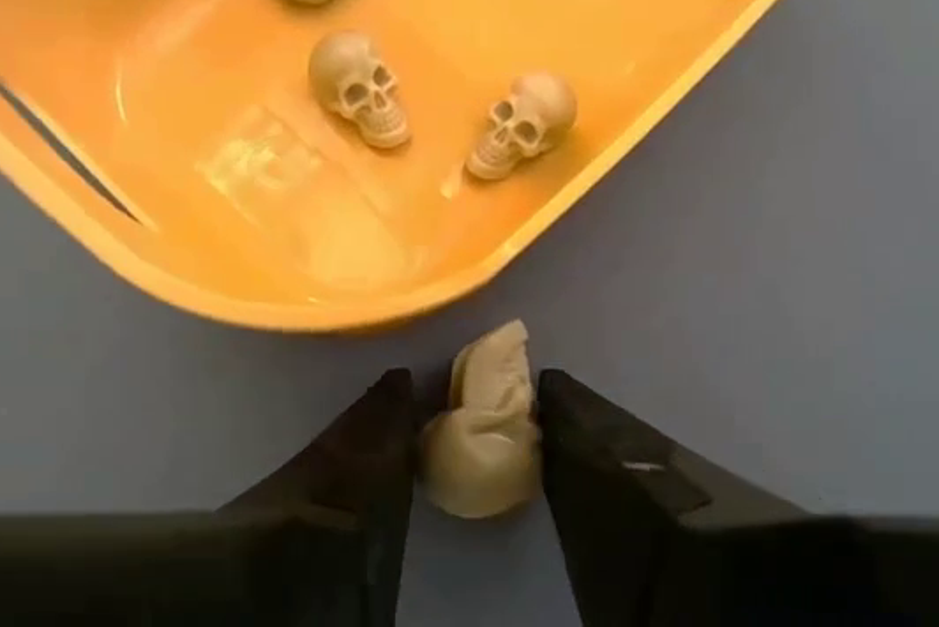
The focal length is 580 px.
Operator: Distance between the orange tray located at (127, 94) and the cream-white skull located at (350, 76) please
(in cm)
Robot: 4.4
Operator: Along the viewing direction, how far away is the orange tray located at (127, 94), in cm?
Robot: 11.2
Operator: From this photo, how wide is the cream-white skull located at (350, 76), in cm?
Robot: 1.3
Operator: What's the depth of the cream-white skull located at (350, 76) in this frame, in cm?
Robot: 10.8
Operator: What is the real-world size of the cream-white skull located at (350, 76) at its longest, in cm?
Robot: 2.4
